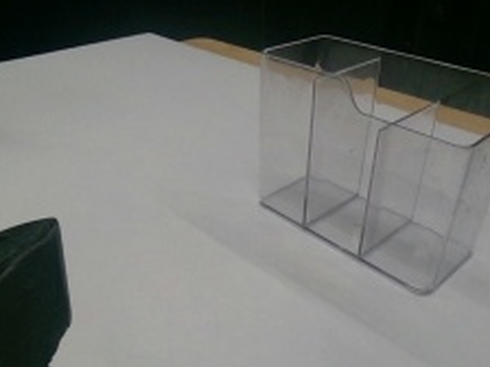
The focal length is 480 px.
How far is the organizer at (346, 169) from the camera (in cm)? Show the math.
True span ~ 11.5 cm
Opposite edges: (337, 245), (402, 52)
Span in pixels = sqrt((402 - 337)**2 + (245 - 52)**2) = 204 px
Distance = focal length * true span / span in pixels = 480 * 11.5 / 204 = 27.1 cm
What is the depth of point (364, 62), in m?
0.28
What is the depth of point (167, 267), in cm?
26.3
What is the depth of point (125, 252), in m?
0.28
